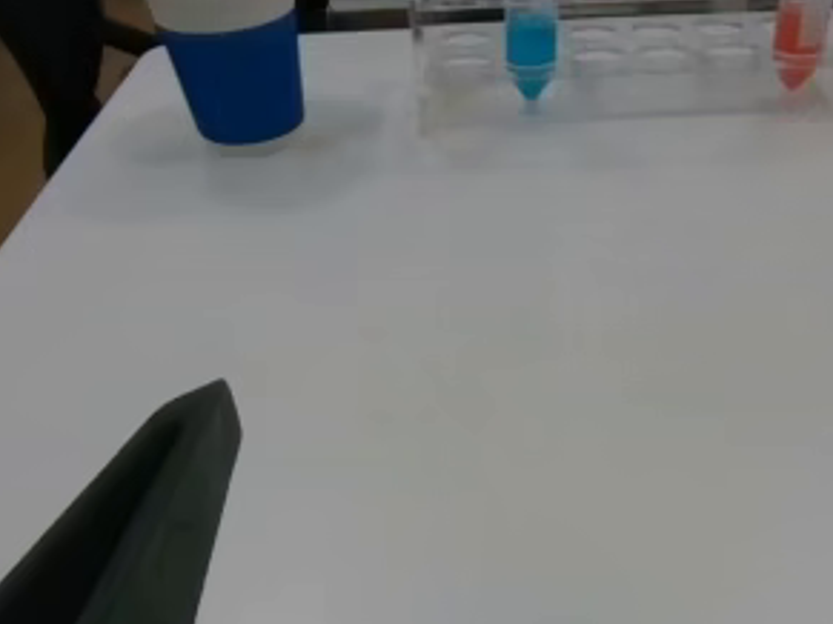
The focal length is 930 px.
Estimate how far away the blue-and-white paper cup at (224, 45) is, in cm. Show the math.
True size ~ 6.4 cm
Opposite edges: (168, 50), (296, 39)
Apparent size = sqrt((296 - 168)**2 + (50 - 39)**2) = 128 px
Depth = focal length * true size / apparent size = 930 * 6.4 / 128 = 46.5 cm
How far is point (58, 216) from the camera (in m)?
0.461
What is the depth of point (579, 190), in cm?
46.3
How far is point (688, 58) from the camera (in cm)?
51.4
